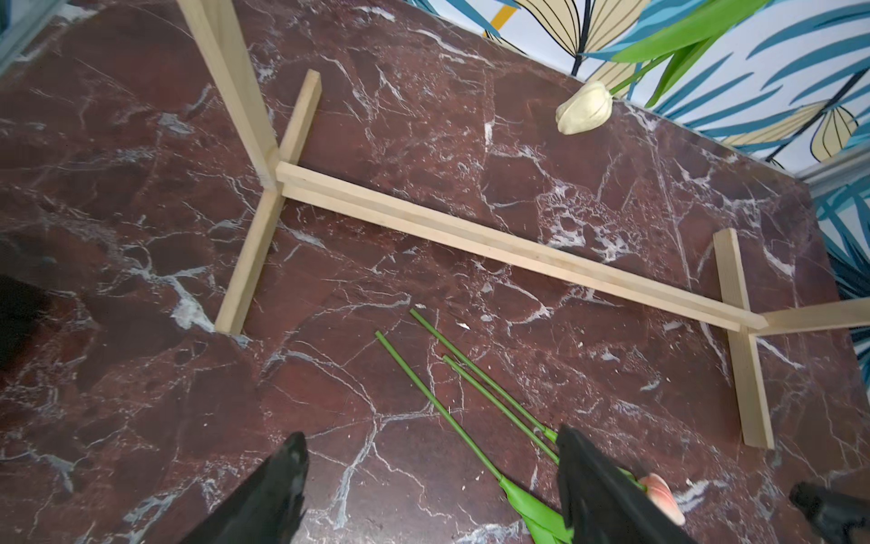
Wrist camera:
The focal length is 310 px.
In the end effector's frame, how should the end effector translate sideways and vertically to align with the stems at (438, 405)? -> right: 0.005 metres, down: 0.149 metres
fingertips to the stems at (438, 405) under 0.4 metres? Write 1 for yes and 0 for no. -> 1
